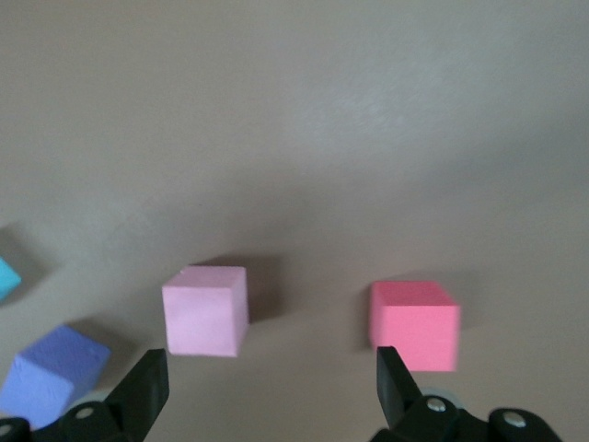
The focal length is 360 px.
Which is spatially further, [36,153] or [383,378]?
[36,153]

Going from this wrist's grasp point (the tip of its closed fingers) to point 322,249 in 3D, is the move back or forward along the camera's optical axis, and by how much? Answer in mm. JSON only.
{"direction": "forward", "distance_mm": 182}

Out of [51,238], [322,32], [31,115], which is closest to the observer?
[322,32]

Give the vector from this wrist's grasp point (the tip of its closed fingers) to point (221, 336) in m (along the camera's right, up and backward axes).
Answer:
(-0.054, -0.038, -0.139)

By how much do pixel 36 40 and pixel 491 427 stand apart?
43.1cm

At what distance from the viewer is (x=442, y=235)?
33.6cm

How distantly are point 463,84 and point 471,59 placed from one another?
0.069ft

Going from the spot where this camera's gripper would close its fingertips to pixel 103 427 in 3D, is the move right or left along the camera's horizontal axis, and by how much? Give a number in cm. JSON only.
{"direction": "left", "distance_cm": 4.2}

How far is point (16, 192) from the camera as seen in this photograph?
0.353m

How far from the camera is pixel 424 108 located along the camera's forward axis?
0.314m

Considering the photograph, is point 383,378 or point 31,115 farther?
point 31,115

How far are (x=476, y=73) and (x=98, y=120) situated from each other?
346 mm

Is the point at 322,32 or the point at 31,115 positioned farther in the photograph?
the point at 31,115

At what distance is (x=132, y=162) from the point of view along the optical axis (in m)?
0.340

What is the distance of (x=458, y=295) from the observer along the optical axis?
1.137ft

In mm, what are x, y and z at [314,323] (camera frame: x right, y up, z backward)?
(18, -103, -362)

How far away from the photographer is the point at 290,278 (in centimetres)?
35.4

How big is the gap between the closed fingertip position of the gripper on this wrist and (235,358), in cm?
23.4

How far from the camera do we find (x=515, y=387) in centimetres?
36.2

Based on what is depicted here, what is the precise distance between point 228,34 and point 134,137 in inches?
5.06

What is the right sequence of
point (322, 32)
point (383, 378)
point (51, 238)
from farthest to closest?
point (51, 238) > point (322, 32) > point (383, 378)

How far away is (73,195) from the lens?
35.0cm

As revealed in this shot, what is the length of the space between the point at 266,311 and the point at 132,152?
20.3cm

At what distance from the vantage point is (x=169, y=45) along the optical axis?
317mm

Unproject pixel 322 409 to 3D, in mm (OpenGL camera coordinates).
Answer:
(28, -201, -380)

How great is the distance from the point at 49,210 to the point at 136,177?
0.100 m

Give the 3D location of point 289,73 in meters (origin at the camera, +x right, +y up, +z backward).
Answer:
(-0.007, 0.132, -0.315)
